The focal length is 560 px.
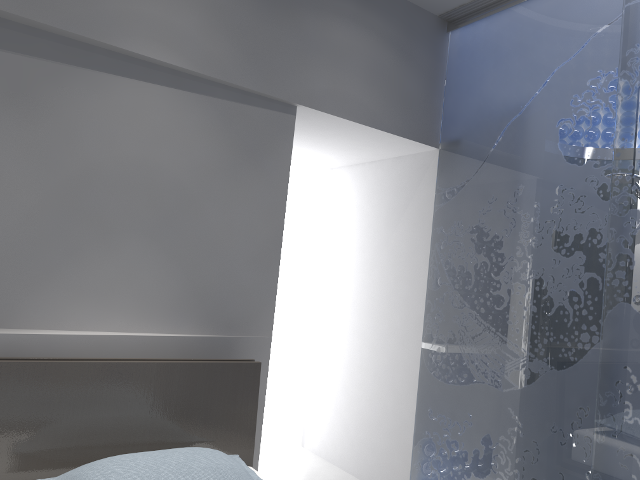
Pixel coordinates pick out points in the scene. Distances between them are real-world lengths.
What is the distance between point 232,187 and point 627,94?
170cm

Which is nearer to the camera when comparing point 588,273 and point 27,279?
point 27,279

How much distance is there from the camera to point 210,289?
2.45 metres

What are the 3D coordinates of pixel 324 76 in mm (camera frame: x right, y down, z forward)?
(23, -798, 2749)

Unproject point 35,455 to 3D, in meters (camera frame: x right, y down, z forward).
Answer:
(-0.94, 0.71, 1.86)

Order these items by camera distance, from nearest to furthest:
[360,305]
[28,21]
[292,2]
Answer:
[28,21]
[292,2]
[360,305]

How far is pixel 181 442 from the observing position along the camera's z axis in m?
2.13

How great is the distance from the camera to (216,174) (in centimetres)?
246

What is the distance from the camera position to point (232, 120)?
2.50 metres

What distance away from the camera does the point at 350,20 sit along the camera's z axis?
9.33 ft

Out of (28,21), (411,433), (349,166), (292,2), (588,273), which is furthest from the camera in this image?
(349,166)

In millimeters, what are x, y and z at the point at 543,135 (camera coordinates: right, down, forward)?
(1046, -488, 2631)

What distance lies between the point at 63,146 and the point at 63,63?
313mm

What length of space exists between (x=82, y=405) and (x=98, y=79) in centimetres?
122

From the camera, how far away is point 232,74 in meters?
2.46

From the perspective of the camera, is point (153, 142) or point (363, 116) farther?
point (363, 116)

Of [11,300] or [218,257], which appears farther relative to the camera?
[218,257]

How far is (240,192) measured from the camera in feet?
8.29

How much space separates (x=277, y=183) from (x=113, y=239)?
2.57ft

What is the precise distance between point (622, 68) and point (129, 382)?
231 cm

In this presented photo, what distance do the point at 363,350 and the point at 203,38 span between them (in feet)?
6.86

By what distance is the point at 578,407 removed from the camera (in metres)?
2.33

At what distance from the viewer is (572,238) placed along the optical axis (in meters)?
2.45
